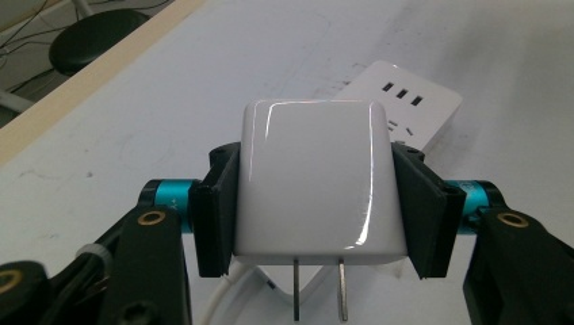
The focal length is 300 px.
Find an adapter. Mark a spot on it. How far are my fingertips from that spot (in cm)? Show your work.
Where the fingertips would meet: at (312, 182), depth ≈ 11.4 cm
Adapter: at (320, 207), depth ≈ 7.5 cm
Forward = object depth - fingertip depth = 7.5 - 11.4 = -3.9 cm
Right of the fingertips ≈ -0.1 cm
Down from the fingertips ≈ 0.4 cm
Straight-line distance = sqrt(forward^2 + right^2 + down^2) = sqrt((-3.9)^2 + (-0.1)^2 + 0.4^2) = 3.9 cm
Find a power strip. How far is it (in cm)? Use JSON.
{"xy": [421, 104], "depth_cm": 24.5}
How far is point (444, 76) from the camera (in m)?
0.305
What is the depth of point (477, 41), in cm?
33.4
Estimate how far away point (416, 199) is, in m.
0.072
